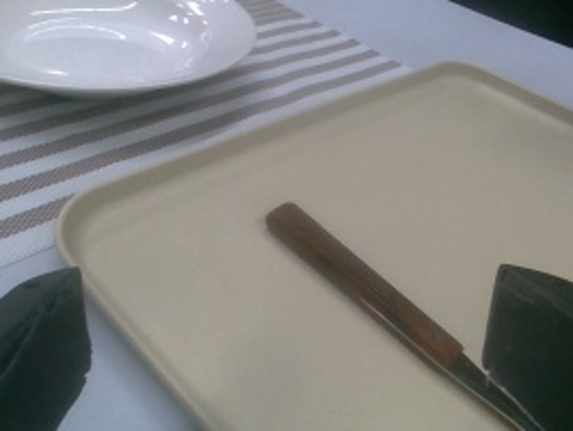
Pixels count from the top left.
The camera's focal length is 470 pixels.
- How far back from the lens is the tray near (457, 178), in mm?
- 275 millimeters.
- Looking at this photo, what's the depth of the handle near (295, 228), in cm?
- 20.9 centimeters.
